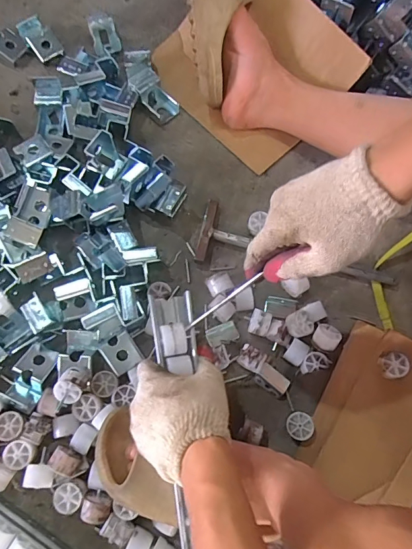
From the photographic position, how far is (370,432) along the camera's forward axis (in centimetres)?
52.0

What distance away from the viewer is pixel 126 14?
75.4 centimetres

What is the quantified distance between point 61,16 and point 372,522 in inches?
35.98

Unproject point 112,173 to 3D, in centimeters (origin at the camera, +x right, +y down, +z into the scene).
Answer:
(-14.5, -15.8, 61.8)

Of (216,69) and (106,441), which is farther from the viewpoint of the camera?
(216,69)

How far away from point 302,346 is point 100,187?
0.378 metres

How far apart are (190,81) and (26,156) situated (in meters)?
0.303

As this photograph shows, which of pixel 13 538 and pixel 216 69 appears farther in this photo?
pixel 216 69

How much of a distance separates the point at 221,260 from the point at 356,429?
29.9 cm

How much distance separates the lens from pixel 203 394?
0.384m

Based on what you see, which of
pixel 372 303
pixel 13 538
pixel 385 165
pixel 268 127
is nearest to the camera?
pixel 385 165

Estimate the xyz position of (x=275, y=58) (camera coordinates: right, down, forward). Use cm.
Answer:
(11.1, -34.4, 63.2)

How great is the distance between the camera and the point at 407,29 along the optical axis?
57.3 centimetres

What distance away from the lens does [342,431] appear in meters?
0.525

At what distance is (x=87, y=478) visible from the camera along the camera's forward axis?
1.647ft

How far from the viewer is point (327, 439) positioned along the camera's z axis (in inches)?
20.60

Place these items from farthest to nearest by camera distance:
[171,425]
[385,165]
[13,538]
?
[13,538]
[171,425]
[385,165]

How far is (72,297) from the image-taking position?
0.553 meters

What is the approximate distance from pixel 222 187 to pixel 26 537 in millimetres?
540

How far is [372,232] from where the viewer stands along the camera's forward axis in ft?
0.986

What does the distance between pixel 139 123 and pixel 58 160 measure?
0.156 m

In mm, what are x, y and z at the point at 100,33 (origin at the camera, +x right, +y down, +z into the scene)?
(-192, -441, 726)

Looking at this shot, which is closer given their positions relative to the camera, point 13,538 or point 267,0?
point 13,538
